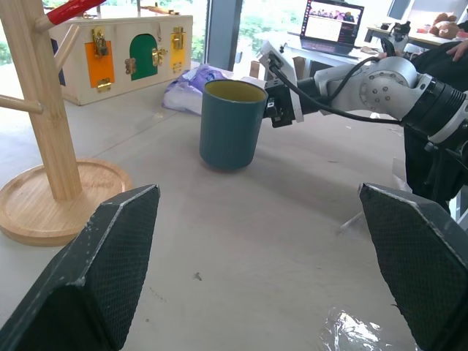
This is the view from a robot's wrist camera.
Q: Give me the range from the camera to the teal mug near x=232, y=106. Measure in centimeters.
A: 31.4
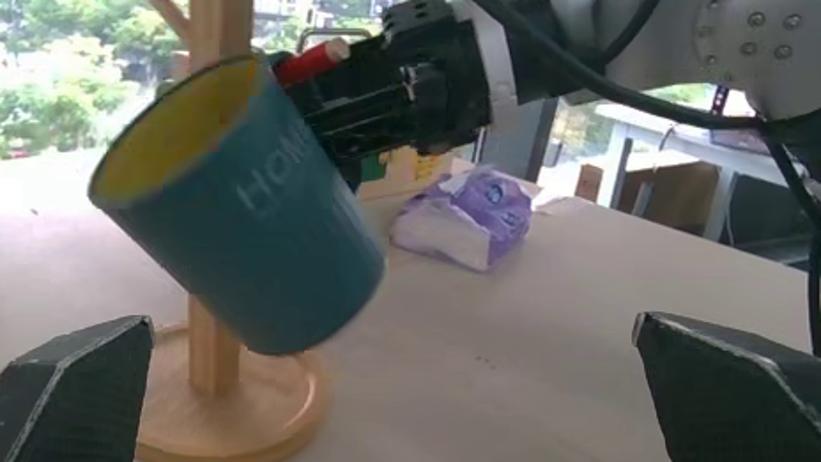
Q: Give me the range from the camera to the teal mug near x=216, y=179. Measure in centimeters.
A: 21.7
